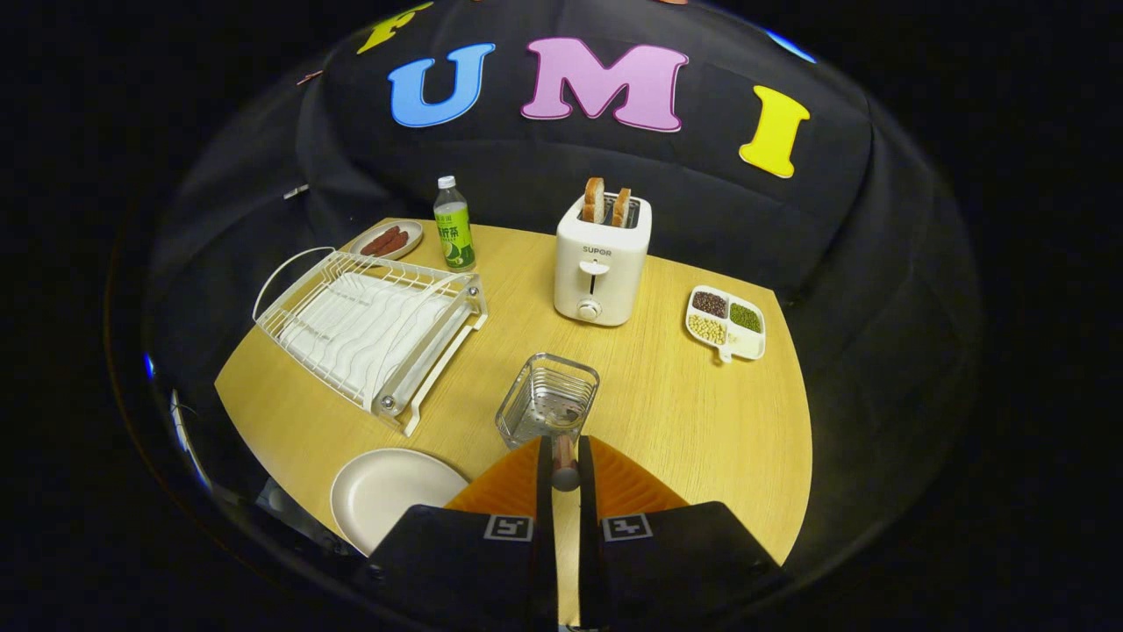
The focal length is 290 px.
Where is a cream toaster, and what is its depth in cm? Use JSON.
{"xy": [602, 248], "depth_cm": 32.9}
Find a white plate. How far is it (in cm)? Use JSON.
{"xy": [391, 479], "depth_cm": 22.8}
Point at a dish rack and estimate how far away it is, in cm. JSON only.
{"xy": [375, 317], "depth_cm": 39.6}
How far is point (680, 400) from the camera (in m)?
0.334
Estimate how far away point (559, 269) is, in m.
0.378
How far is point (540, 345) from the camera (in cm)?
39.7
